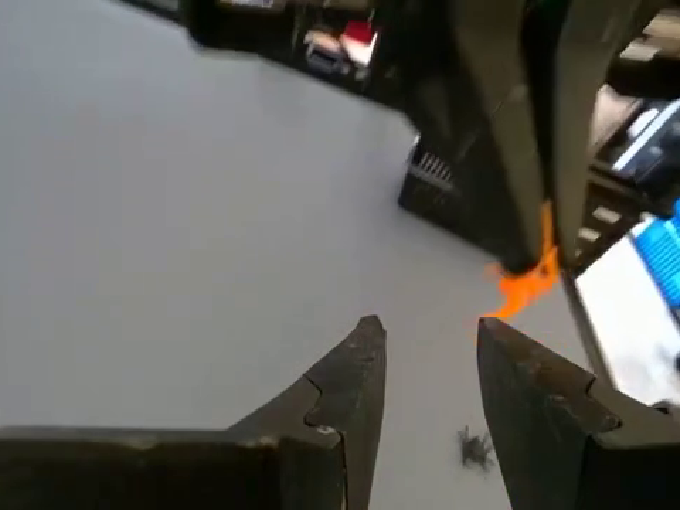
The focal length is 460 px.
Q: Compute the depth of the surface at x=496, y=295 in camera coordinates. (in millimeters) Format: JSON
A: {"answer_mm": 429}
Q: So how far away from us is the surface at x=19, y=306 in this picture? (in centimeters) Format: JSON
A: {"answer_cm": 27.4}
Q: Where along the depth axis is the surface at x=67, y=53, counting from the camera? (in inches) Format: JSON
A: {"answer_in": 17.4}
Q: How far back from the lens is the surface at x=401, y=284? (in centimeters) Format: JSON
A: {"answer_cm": 39.4}
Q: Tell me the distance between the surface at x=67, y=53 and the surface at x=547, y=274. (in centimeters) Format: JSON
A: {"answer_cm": 49.0}
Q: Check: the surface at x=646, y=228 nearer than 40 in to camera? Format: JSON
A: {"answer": false}
